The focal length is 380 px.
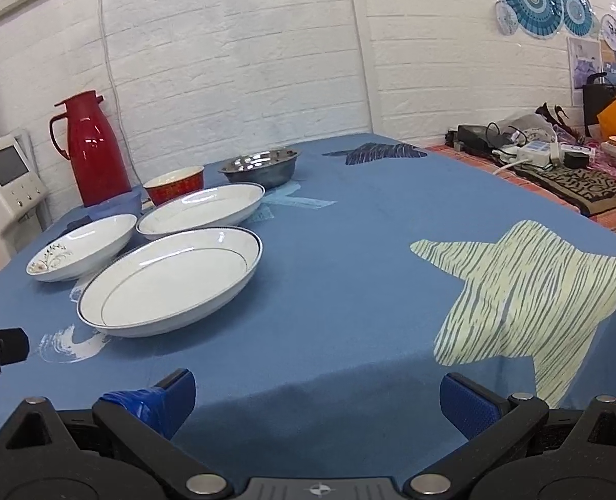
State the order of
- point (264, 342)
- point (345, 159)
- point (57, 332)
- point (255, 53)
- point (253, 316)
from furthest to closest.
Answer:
point (255, 53) → point (345, 159) → point (57, 332) → point (253, 316) → point (264, 342)

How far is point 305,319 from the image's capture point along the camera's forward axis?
27.9cm

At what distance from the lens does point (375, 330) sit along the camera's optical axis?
25.1cm

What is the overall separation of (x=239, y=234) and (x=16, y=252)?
2.674 feet

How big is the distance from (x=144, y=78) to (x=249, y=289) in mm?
851

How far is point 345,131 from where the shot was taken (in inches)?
41.89

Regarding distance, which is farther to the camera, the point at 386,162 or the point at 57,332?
the point at 386,162

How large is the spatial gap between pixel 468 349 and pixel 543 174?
2.409 ft

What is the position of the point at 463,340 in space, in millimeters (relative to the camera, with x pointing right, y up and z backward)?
(100, -57, -229)

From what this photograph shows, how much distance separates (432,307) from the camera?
262mm

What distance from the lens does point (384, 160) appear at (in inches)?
26.99

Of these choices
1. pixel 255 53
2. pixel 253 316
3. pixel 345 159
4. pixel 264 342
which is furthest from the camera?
pixel 255 53

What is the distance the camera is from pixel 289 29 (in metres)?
0.924

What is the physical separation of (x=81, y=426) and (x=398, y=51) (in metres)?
1.161

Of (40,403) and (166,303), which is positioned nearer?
(40,403)

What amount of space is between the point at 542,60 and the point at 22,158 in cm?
171.6

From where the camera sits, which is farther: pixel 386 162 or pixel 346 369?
pixel 386 162

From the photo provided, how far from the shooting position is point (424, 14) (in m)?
0.959

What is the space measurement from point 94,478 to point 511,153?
1059 mm

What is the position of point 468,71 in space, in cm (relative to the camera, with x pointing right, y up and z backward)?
(50.2, 58.2, -105.2)

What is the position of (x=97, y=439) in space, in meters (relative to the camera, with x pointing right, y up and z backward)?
(-0.050, -0.043, -0.072)

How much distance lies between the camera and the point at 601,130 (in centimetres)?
97.3

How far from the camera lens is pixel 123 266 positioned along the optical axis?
0.375 m
